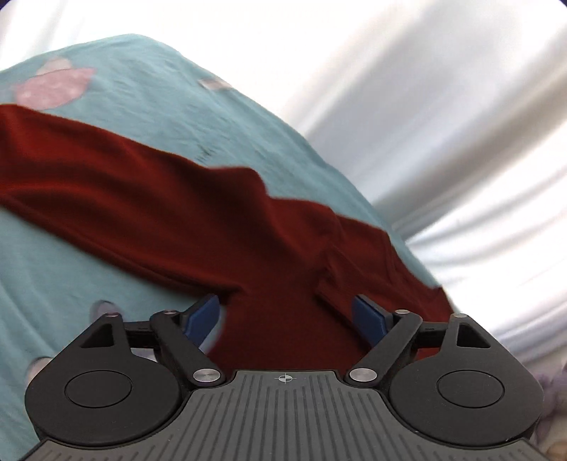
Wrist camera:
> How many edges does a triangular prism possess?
Nine edges
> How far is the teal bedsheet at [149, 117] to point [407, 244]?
21 inches
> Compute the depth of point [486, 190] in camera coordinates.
16 inches
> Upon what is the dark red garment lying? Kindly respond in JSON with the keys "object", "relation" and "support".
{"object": "dark red garment", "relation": "on", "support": "teal patterned fabric"}
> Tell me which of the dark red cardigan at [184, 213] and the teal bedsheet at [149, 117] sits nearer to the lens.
the dark red cardigan
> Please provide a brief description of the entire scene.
A dark red garment is spread over a teal fabric with a pale floral pattern. White fabric occupies the upper right of the view. A black two-fingered gripper extends into the view from the bottom edge.
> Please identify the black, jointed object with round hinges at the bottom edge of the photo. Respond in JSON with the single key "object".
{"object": "robot gripper"}
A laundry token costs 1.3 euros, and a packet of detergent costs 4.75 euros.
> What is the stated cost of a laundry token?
1.3 euros
